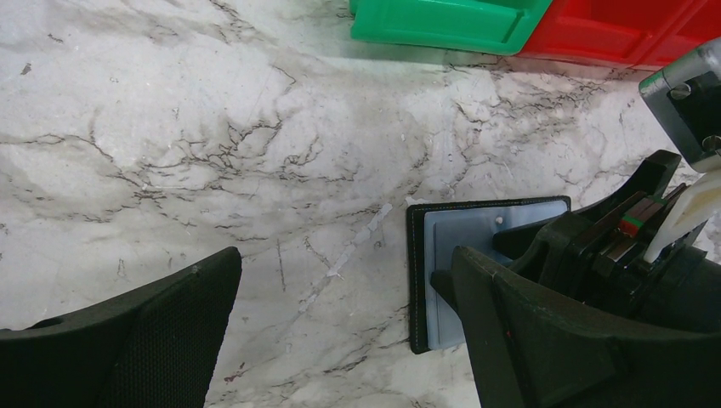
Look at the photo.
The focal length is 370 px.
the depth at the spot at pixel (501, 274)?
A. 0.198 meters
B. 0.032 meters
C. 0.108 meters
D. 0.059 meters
C

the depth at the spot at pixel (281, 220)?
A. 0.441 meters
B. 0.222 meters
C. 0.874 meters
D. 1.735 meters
B

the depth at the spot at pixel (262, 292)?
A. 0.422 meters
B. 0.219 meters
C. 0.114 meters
B

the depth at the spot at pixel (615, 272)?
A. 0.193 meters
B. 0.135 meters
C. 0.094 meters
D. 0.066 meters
B

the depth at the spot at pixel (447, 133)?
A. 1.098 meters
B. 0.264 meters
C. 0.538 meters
B

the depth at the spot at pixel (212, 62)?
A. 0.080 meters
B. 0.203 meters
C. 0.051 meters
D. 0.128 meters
B

